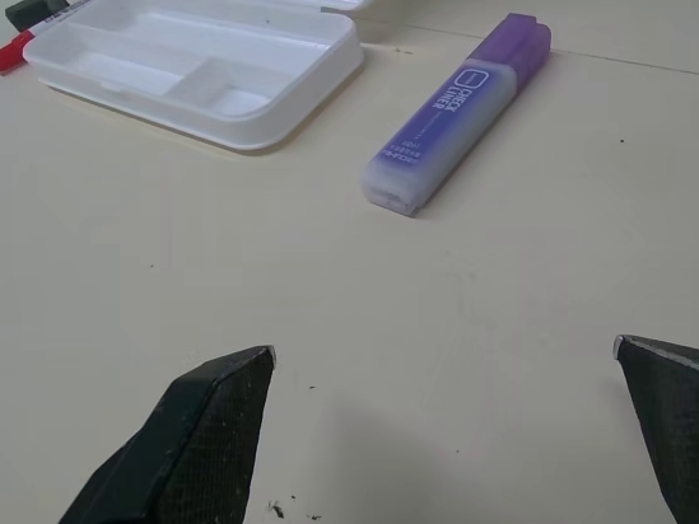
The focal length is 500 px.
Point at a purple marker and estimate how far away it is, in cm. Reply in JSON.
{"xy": [406, 172], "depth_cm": 18.0}
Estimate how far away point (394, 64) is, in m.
0.251
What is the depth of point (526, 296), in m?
0.158
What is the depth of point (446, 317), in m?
0.159
